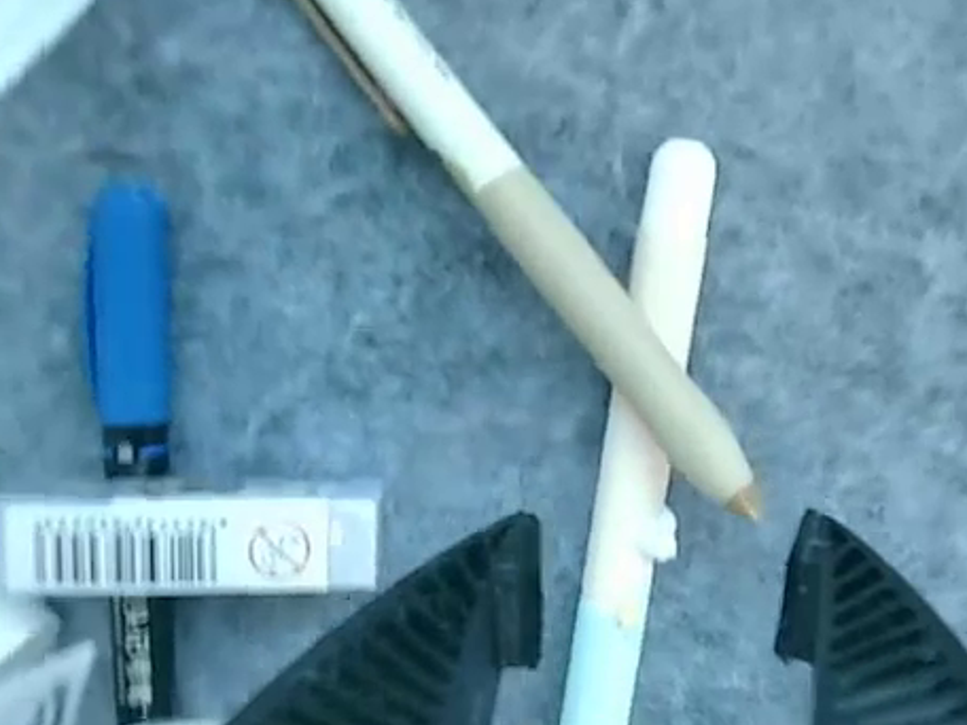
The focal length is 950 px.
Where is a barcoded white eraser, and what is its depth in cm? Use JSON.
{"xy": [287, 541], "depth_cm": 16.2}
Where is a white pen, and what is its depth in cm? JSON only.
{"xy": [633, 520], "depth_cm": 16.7}
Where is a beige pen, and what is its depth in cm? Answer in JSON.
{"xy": [348, 3], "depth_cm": 16.0}
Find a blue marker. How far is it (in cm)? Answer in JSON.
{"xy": [128, 230], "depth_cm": 16.9}
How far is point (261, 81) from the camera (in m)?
0.172
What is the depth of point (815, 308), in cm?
16.8
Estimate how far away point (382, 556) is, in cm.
17.8
